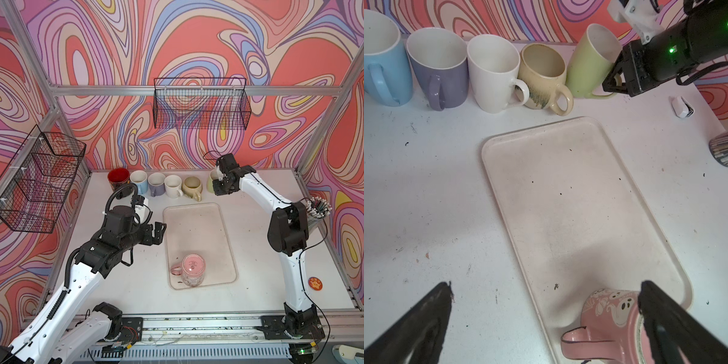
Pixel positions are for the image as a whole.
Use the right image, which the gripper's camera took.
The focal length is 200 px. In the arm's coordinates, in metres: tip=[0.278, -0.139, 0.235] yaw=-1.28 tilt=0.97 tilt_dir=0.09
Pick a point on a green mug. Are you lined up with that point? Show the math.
Green mug: at (590, 63)
Going straight down, the gripper lands at: (499, 293)
Offset right in the picture ≈ 0.113 m
Offset up in the picture ≈ 0.329 m
Picture right, in the arm's axes = (cos(yaw), sin(yaw)) = (cos(-1.28), sin(-1.28)) = (0.287, -0.958)
Picture up, in the arm's axes = (-sin(yaw), cos(yaw)) = (0.958, 0.287)
Move = offset right × picture right + offset up × picture up = 0.113 × (0.287, -0.958) + 0.329 × (0.958, 0.287) = (0.348, -0.014) m
New position = tip + move = (0.278, -0.139) + (0.348, -0.014) = (0.626, -0.153) m
Length of the move = √(0.348² + (-0.014)²) = 0.348 m
Lined up (within 0.02 m)? 0.348 ≥ 0.02, so no
